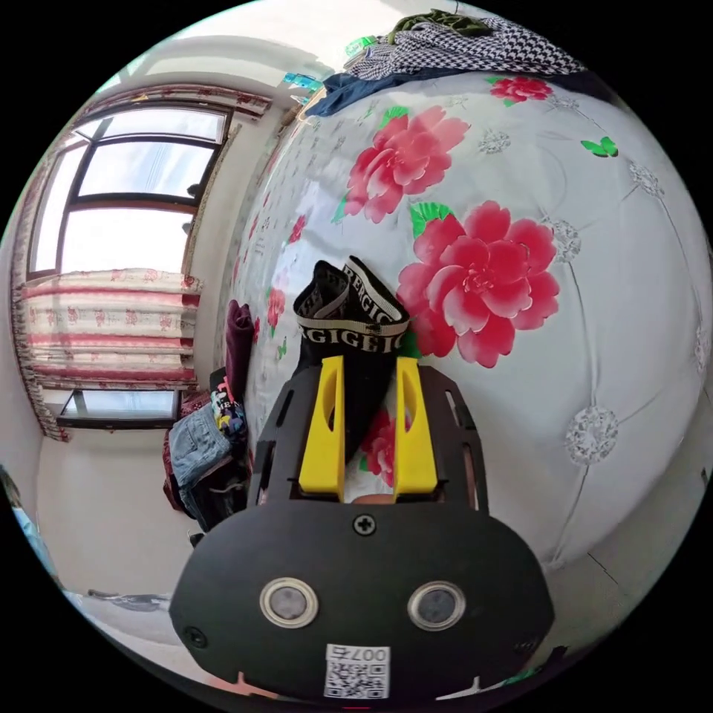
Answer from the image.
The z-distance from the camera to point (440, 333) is 6.5 inches.
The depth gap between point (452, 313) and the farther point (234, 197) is 40.8 inches.
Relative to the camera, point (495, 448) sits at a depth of 4.9 inches.
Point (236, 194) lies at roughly 46.8 inches from the camera.
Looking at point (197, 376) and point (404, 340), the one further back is point (197, 376).
